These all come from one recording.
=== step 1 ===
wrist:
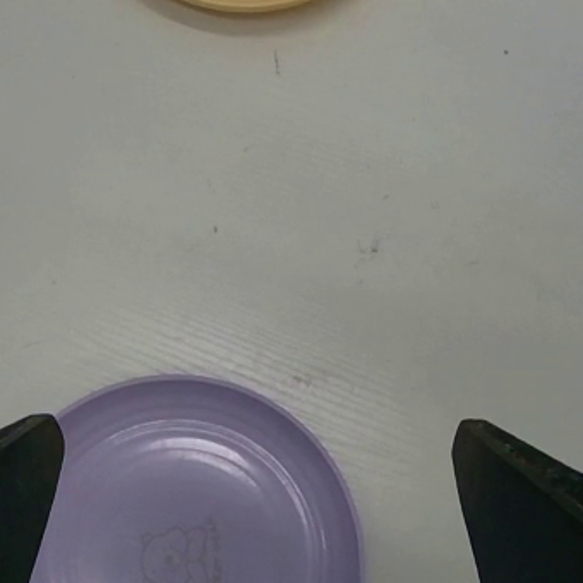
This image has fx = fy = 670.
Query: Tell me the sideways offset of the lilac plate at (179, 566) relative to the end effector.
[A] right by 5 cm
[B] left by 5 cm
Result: [B]
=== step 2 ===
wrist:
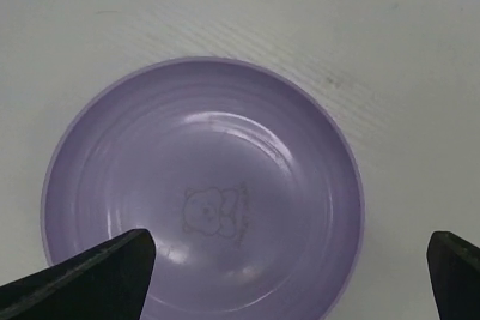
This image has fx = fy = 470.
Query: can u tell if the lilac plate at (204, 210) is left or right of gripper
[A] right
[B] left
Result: [B]
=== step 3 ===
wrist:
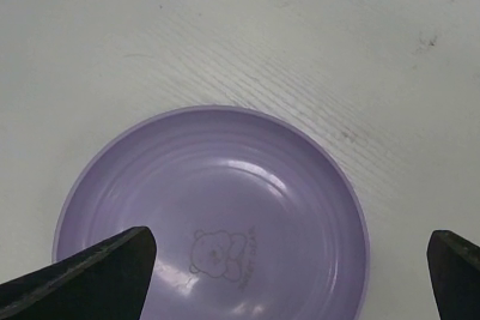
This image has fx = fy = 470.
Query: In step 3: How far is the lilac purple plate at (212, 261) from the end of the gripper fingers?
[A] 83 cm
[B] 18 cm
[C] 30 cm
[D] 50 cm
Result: [B]
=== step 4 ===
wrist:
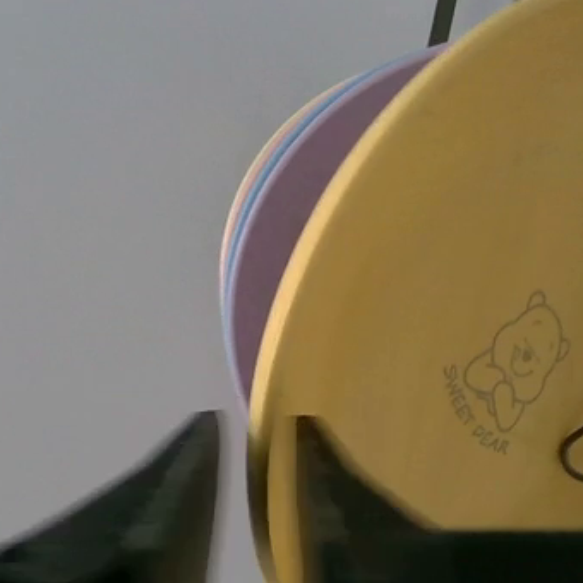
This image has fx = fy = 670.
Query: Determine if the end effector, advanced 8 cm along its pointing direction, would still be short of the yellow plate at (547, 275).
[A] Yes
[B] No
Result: [B]
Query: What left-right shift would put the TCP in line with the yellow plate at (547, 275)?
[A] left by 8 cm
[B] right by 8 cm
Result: [B]
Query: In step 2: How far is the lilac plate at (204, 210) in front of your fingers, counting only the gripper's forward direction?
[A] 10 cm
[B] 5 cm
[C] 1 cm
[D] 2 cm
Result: [A]
